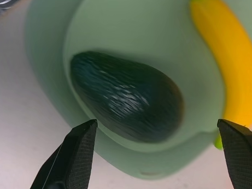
The avocado @ (126, 96) measures 64 millimeters across.
Based on the photo, the length of the avocado @ (126, 96) is estimated at 101 millimeters.
In camera coordinates, the avocado @ (126, 96) has a depth of 167 millimeters.
